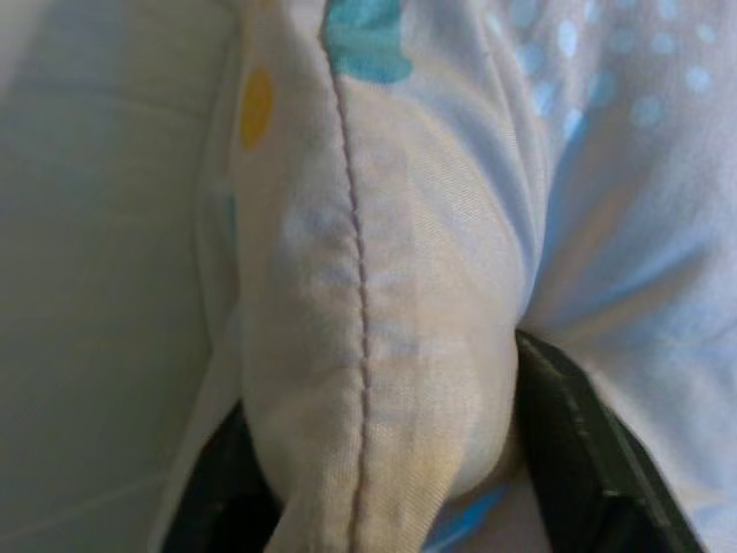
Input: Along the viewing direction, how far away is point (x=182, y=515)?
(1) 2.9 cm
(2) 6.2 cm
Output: (2)
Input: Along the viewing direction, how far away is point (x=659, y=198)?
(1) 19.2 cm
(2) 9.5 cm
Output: (2)
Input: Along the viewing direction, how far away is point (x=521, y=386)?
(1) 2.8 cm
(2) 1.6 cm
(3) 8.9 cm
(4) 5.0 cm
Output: (3)
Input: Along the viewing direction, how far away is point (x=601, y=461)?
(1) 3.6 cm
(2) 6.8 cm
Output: (2)
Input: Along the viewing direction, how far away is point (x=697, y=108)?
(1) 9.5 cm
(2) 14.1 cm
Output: (1)
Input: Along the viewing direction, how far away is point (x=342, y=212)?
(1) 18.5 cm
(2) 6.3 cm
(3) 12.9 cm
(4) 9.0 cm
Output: (2)
